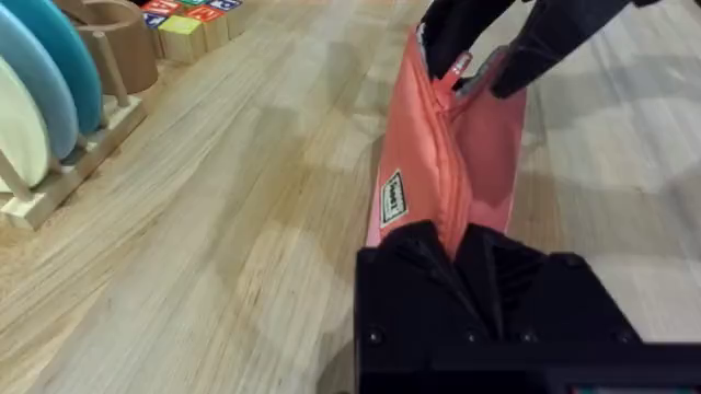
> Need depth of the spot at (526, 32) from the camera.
Close to 0.163 m.
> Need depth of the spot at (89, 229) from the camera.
Close to 0.250 m.
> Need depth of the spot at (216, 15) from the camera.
Close to 0.394 m.
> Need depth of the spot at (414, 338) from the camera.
Close to 0.106 m.
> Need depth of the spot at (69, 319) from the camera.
Close to 0.212 m.
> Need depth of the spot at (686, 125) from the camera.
Close to 0.419 m.
